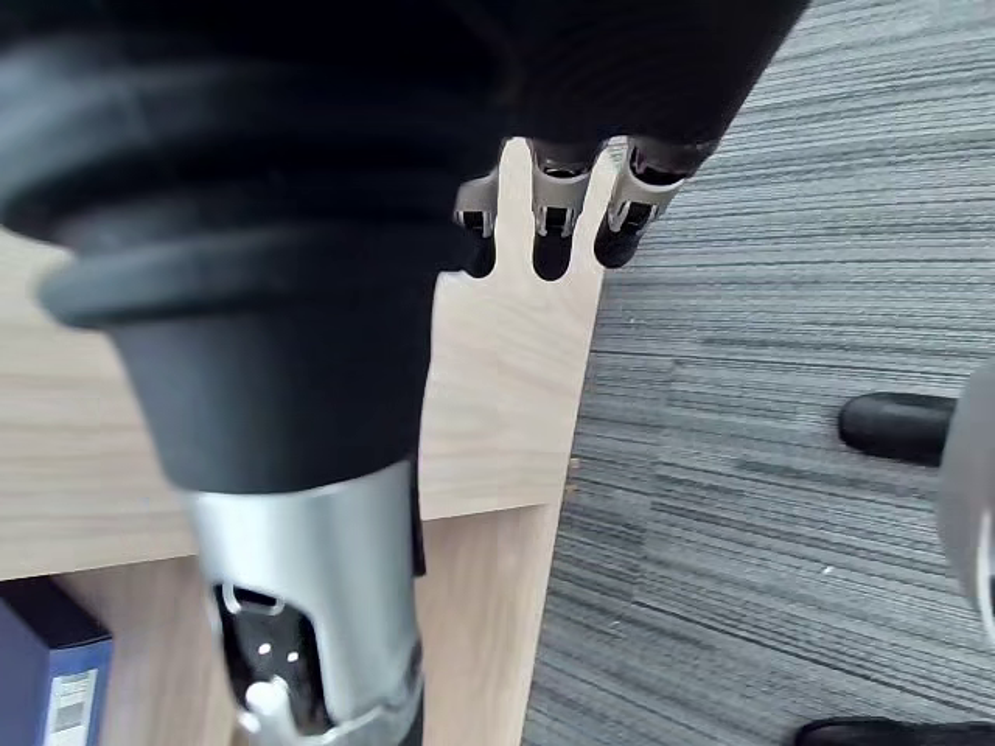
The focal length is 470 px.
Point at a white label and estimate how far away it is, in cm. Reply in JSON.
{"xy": [70, 706], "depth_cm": 29.3}
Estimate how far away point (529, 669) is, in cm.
62.4
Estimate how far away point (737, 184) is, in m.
0.584
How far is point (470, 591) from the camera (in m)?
0.636
